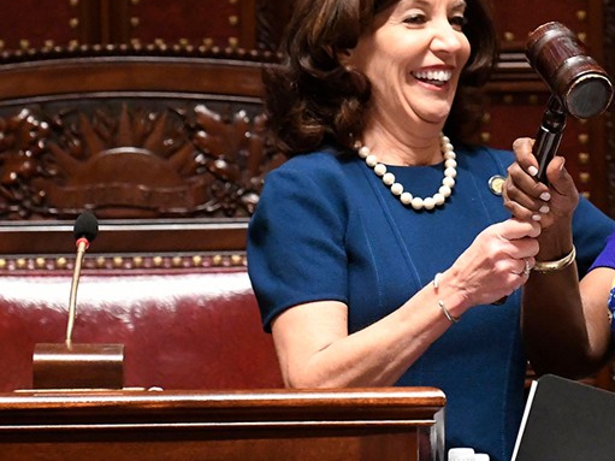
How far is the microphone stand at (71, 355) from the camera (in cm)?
652.0
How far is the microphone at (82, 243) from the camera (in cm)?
681.5
